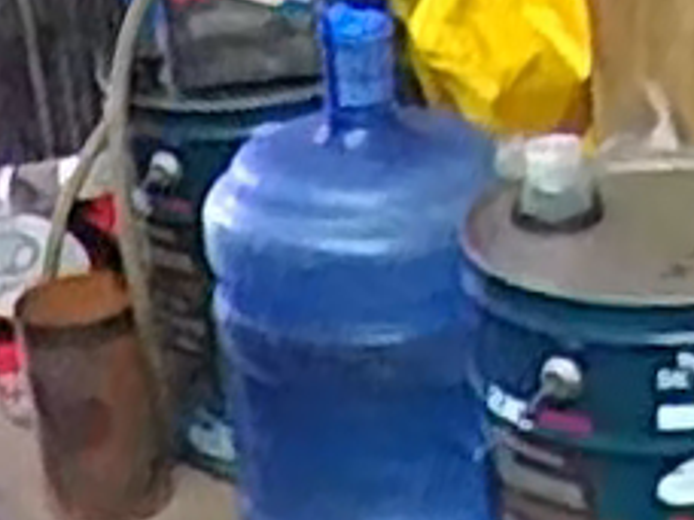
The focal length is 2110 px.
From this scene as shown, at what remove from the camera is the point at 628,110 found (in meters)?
1.753

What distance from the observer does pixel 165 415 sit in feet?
6.283

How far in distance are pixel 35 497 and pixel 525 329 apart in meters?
0.779

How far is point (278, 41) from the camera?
1815 mm

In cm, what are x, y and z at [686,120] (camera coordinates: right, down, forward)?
(28.2, -11.6, 176.0)

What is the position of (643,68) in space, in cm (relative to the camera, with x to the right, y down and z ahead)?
(23.9, -15.4, 170.6)

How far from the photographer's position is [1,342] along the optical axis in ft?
6.922

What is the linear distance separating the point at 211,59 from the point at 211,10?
0.065 m

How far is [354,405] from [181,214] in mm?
335

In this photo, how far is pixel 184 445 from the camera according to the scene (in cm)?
194.9

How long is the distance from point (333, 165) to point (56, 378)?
1.403 feet

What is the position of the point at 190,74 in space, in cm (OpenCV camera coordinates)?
(-14.0, -16.6, 189.1)

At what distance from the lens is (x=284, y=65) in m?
1.843

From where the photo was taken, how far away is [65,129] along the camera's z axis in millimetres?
2387

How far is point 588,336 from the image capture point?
1382mm

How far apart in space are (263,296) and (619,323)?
0.315m

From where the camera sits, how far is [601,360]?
1382 millimetres
